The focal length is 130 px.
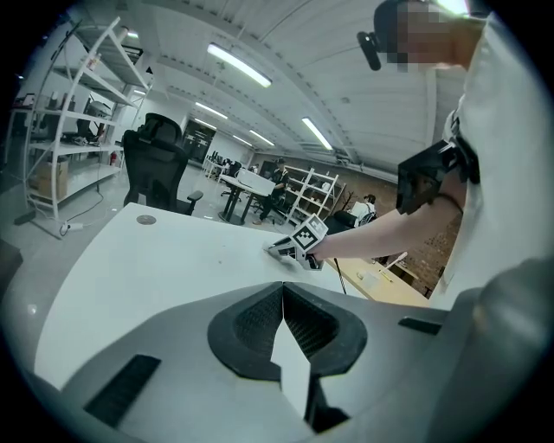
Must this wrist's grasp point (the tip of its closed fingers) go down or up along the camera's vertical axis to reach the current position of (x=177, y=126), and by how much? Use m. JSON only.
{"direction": "up", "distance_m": 0.584}

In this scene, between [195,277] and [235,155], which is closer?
[195,277]

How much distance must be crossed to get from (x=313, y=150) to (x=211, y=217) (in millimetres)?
3905

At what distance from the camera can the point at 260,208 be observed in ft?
12.886

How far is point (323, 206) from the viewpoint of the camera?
371.2 cm

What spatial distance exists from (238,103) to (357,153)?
396.9cm

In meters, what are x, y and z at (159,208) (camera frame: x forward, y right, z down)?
(0.708, -0.818, -0.075)

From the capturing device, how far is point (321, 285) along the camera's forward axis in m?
0.404

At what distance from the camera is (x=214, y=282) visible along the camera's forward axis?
24.2 centimetres

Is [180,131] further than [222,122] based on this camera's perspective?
No

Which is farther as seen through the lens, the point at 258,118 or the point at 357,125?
the point at 258,118

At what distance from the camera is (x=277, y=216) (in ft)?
14.104

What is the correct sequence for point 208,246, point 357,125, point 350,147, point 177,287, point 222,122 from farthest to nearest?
point 222,122 > point 350,147 > point 357,125 > point 208,246 > point 177,287

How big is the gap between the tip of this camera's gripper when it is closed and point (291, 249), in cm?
28.9

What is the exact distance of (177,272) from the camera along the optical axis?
21.3 centimetres

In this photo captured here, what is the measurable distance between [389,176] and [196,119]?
7.579 metres

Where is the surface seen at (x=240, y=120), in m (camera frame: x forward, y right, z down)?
(4.450, -1.589, -4.001)

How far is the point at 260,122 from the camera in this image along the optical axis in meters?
4.095

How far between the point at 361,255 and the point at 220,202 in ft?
11.327

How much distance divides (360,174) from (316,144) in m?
1.682

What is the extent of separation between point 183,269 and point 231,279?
106mm

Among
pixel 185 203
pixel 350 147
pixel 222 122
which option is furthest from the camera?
pixel 222 122

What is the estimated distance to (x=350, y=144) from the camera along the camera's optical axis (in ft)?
9.729

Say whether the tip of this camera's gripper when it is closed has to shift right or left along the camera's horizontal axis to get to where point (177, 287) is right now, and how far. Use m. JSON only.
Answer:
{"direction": "left", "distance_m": 0.193}

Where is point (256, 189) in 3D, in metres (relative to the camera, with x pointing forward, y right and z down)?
(2.367, -0.421, -0.542)

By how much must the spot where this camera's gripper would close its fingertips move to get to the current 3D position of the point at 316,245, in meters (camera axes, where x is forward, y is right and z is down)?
(0.245, 0.096, 0.020)

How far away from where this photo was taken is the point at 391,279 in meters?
0.818
